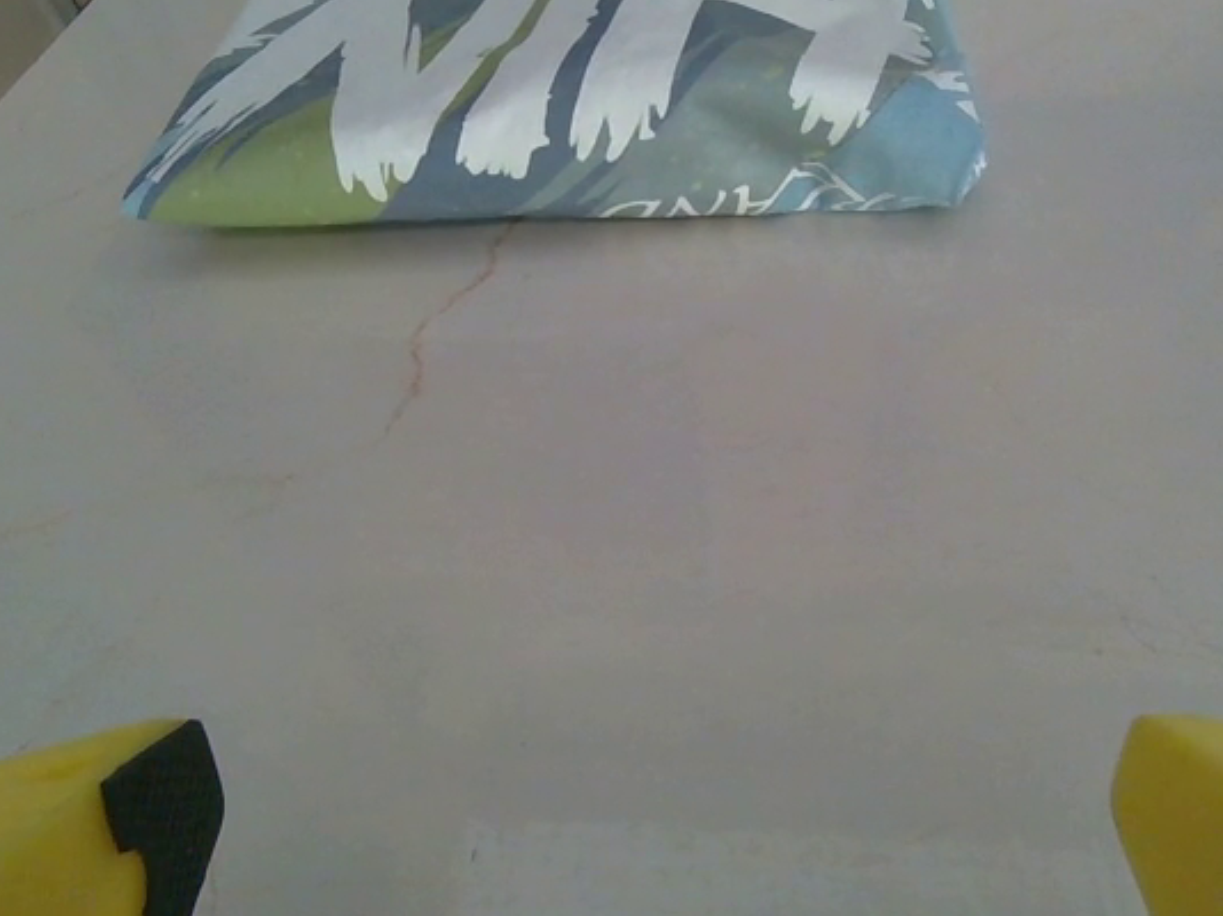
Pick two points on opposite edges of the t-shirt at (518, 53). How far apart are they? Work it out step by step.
Physical size ≈ 21.2 cm
Opposite edges: (211, 53), (963, 53)
Apparent size = 963 - 211 = 752 px
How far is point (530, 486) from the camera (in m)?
0.186
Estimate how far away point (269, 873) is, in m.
0.143
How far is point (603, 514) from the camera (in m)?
0.180
